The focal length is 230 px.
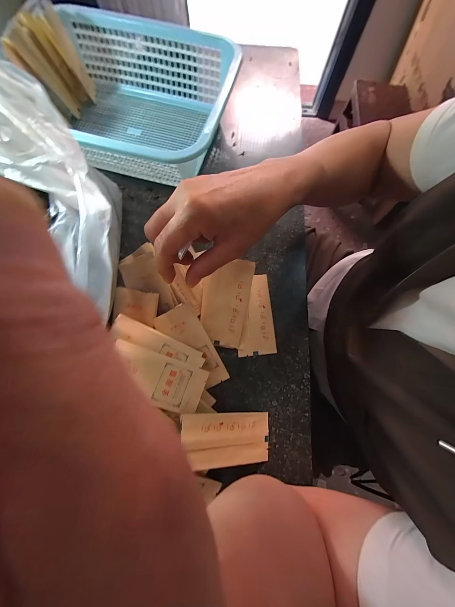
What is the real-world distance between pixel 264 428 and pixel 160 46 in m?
0.603

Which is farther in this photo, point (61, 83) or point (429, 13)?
point (429, 13)

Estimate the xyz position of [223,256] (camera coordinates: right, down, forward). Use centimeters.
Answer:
(-0.4, -4.4, 20.7)

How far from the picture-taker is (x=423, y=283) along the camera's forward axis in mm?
182

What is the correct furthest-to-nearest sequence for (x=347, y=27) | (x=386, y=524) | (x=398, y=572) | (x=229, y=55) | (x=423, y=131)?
(x=347, y=27) → (x=229, y=55) → (x=423, y=131) → (x=386, y=524) → (x=398, y=572)

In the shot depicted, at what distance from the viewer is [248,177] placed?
186mm

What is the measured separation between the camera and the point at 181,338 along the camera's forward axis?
0.275 metres

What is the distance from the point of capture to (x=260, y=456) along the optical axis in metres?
0.262

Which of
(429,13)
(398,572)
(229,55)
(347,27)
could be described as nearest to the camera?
(398,572)

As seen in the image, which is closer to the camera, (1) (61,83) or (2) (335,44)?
(1) (61,83)

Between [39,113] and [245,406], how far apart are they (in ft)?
1.157

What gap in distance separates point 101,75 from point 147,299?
469 millimetres

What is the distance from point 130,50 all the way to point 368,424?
0.650 metres

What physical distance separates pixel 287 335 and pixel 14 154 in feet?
1.069

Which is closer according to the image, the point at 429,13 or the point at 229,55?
the point at 229,55

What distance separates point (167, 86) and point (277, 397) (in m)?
0.558

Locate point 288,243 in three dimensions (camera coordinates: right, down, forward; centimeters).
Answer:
(9.5, -9.2, 34.8)

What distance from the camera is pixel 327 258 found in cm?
44.5

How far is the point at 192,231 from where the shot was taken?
18.0cm

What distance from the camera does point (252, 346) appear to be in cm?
30.0

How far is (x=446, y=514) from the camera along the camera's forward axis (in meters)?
0.138

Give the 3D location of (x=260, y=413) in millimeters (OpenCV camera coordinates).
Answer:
(40, 134, 274)

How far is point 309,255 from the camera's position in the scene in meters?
0.435
